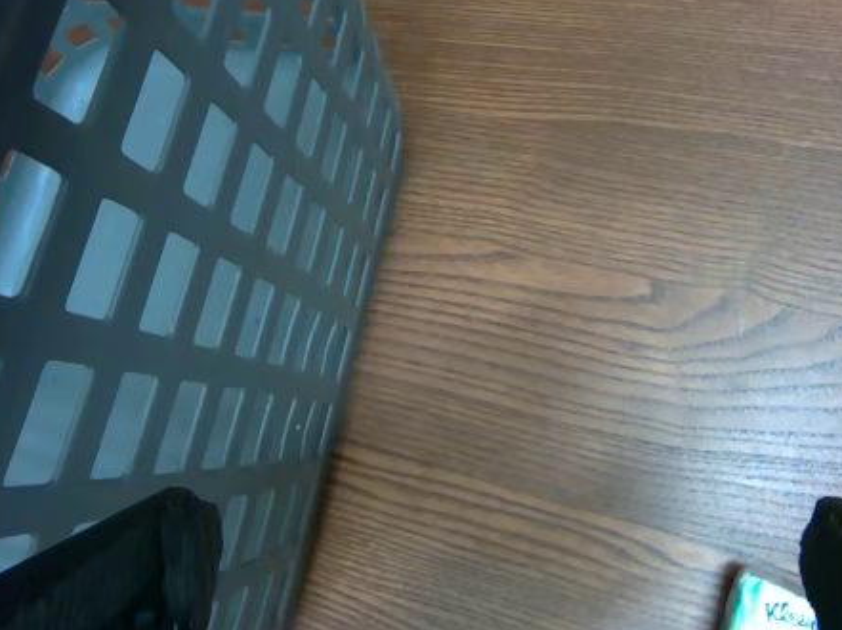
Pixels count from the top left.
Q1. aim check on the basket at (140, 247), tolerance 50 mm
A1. No

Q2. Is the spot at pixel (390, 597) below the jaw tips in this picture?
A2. Yes.

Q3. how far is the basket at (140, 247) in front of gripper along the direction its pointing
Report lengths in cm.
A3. The along-axis distance from the fingertips to the basket at (140, 247) works out to 7.5 cm.

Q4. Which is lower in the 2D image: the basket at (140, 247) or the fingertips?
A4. In the 2D image, the fingertips appear lower than the basket at (140, 247).

